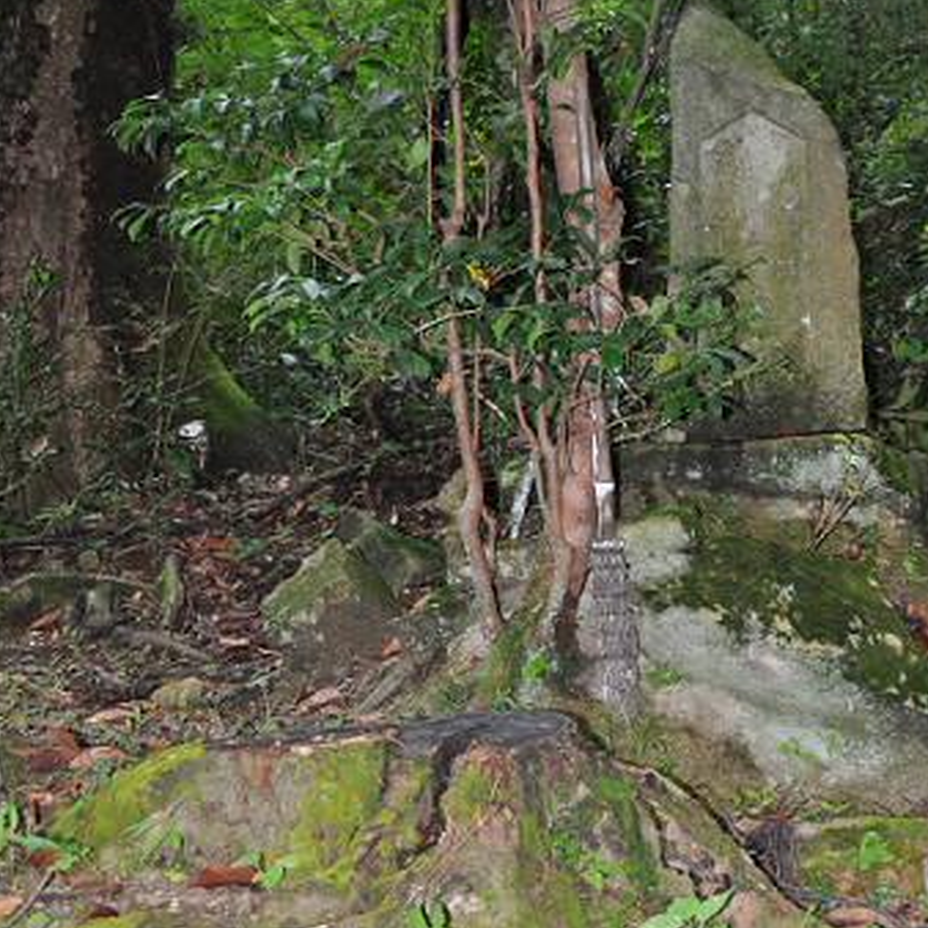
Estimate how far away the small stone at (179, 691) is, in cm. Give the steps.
Edge pixels: (150, 700), (208, 688)
Real span ~ 19.6 cm
Span in the image = sqrt((208 - 150)**2 + (700 - 688)**2) = 59 px
Focal length ~ 1530 px
Depth = focal length * real span / span in the image = 1530 * 19.6 / 59 = 508.3 cm
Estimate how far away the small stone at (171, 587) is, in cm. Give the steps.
Edge pixels: (172, 552), (172, 630)
Real span ~ 29.8 cm
Span in the image = 630 - 552 = 78 px
Depth = focal length * real span / span in the image = 1530 * 29.8 / 78 = 584.5 cm
